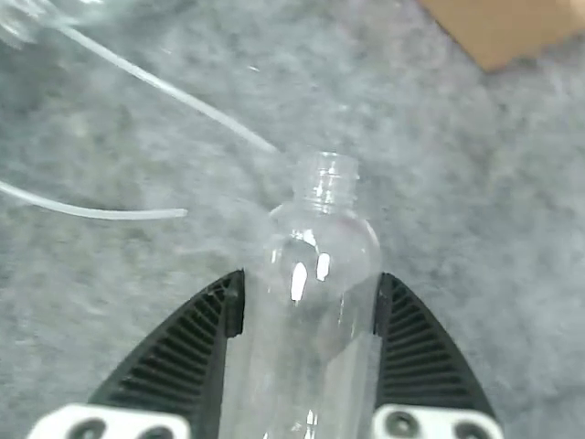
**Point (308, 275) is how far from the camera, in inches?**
The camera is 5.8 inches from point (308, 275).

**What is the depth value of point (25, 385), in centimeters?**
Approximately 16.0 centimeters.

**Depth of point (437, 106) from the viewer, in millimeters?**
Point (437, 106) sits about 171 millimeters away.

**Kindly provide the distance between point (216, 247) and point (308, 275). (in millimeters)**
I'd say 42 millimeters.

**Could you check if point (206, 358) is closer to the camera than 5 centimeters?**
no

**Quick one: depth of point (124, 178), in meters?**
Looks like 0.159 meters.

